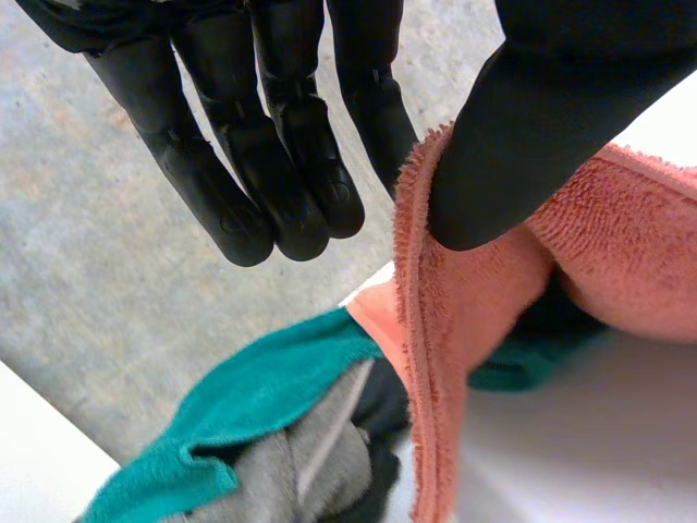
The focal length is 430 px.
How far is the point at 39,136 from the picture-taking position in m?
0.534

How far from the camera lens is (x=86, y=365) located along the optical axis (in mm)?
616

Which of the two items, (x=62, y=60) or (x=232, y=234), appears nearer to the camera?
(x=232, y=234)

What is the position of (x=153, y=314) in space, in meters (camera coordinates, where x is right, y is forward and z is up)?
(-0.290, 0.629, -0.073)

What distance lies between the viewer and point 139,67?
94 mm

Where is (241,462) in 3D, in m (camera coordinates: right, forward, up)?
(-0.069, 0.271, -0.126)

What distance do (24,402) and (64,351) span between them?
87 millimetres

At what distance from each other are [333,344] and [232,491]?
6.22 inches

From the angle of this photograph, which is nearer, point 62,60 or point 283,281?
point 62,60

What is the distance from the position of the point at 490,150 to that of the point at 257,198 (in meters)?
0.069

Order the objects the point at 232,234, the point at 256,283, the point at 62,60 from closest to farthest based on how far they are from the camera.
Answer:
the point at 232,234 < the point at 62,60 < the point at 256,283

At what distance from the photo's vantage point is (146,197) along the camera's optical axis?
0.593 meters

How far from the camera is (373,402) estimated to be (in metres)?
0.333

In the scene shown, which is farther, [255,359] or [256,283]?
[256,283]

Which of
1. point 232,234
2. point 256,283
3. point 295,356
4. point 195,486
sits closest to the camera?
point 232,234

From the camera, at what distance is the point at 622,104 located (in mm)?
61

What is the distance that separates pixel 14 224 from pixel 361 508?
22.00 inches

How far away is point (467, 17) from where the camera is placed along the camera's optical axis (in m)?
0.679

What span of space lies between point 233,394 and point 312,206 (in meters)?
0.292

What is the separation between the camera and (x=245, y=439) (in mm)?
272

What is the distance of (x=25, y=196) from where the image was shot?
546mm

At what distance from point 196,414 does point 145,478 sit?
0.417 feet

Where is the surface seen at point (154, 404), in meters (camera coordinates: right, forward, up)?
(-0.302, 0.656, -0.216)
